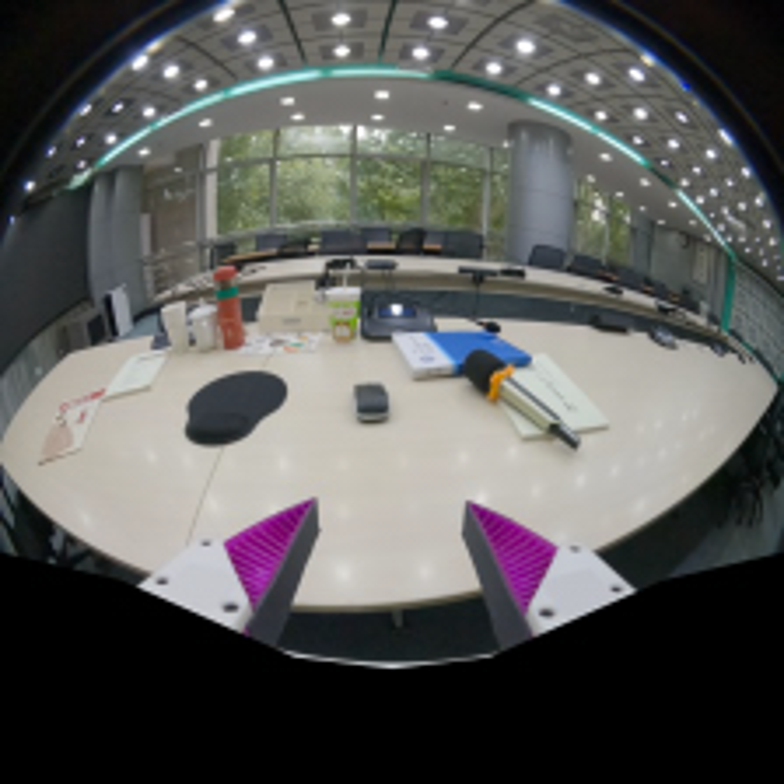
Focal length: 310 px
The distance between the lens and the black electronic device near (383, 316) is 0.834 m.
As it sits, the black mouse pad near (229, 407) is 0.018 m tall.
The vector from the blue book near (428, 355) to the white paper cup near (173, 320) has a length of 0.696 m.
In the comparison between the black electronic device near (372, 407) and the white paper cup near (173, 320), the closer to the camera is the black electronic device.
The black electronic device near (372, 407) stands 0.027 m high.
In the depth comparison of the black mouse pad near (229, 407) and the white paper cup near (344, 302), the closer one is the black mouse pad.
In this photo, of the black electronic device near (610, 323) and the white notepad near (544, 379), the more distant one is the black electronic device.
